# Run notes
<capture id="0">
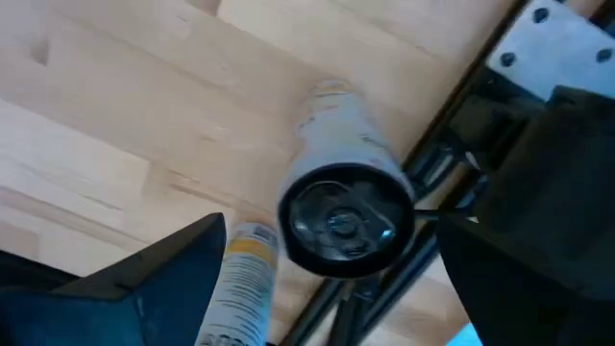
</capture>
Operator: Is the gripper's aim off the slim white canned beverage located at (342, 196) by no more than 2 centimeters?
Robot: Yes.
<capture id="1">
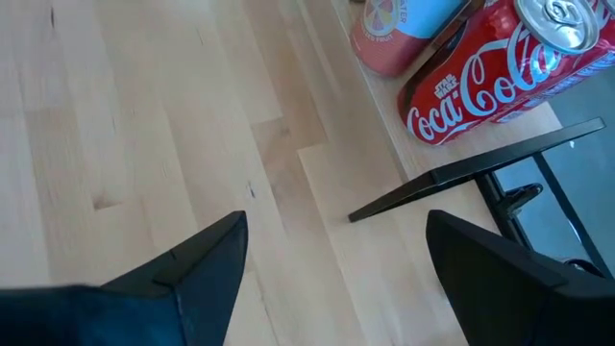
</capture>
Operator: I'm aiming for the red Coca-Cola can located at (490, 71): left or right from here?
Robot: Right.
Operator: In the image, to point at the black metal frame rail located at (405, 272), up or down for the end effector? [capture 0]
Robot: Down.
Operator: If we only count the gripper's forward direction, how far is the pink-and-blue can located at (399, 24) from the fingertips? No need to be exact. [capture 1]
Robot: 15 centimeters.
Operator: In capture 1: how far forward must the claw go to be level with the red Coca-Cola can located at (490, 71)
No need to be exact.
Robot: 10 centimeters.
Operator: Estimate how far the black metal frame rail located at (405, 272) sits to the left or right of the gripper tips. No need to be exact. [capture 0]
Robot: Right: 8 centimeters.
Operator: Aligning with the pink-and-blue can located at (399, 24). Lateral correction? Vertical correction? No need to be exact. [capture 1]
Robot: Right: 6 centimeters and up: 8 centimeters.
